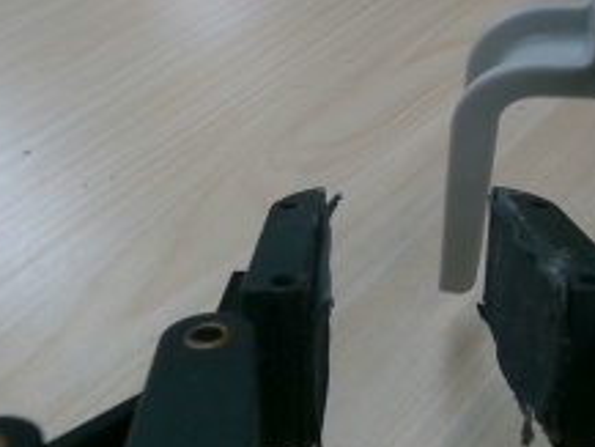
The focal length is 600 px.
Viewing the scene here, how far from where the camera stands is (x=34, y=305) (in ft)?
0.69

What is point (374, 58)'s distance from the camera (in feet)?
0.89

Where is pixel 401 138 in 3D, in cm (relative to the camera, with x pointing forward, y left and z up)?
(23.0, -4.1, 3.3)

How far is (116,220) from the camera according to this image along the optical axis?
231 millimetres

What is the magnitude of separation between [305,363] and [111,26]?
1.044 ft

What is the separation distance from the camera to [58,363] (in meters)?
0.19

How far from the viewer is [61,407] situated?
181 mm

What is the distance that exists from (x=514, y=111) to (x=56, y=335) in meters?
0.18

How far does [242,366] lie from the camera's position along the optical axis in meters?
0.07

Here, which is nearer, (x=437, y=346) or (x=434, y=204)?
(x=437, y=346)

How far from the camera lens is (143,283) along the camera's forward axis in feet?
0.68

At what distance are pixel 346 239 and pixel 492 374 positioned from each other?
0.216 feet

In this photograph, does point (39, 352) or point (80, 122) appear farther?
point (80, 122)

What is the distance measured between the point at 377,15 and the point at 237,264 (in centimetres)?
16.5

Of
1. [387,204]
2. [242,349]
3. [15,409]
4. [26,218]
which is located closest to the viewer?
[242,349]

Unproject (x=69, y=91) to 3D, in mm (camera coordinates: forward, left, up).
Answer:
(304, 111, 65)

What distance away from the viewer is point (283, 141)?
0.796 feet
